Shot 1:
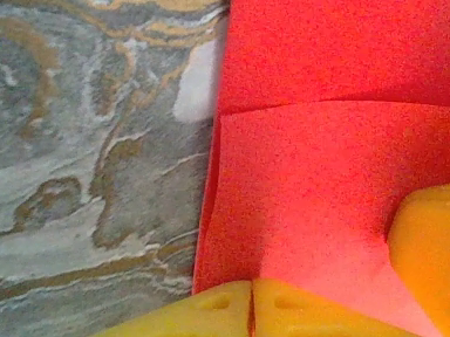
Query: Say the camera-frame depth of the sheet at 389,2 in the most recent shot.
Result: The camera is 8.0 centimetres from the sheet at 389,2 in the most recent shot.
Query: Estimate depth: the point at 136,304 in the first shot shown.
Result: Roughly 8.2 centimetres.
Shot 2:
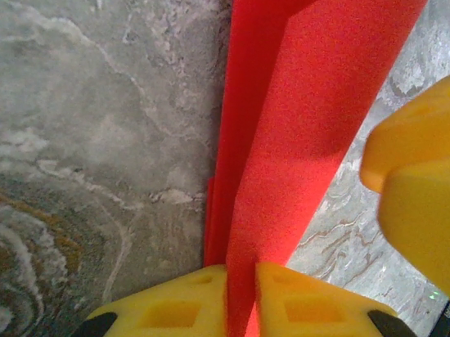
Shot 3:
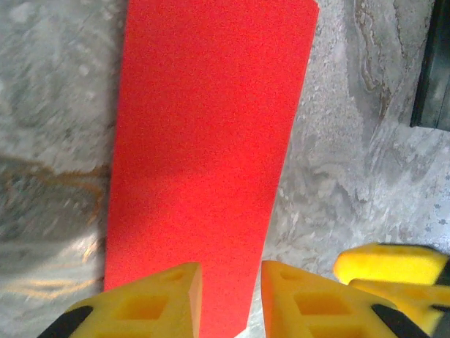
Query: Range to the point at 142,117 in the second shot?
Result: Looks like 6.7 centimetres.
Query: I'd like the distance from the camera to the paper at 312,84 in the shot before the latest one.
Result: 7.3 centimetres, roughly.
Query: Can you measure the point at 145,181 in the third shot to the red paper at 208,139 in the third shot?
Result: My estimate is 3.1 centimetres.
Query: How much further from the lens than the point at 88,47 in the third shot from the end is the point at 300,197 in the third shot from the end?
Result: Around 2.8 centimetres deeper.
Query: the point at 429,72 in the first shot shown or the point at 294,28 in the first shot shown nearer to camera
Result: I'd say the point at 294,28 in the first shot shown.
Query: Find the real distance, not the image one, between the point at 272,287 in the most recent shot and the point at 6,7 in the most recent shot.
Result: About 9.3 centimetres, straight-line.
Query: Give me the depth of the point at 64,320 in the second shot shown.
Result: It's roughly 6.7 centimetres from the lens.
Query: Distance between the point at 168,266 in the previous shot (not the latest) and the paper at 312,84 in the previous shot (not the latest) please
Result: Around 5.6 centimetres, point to point.
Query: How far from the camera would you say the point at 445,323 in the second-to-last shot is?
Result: Around 33.4 centimetres.
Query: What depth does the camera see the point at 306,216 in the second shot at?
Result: The depth is 9.6 centimetres.
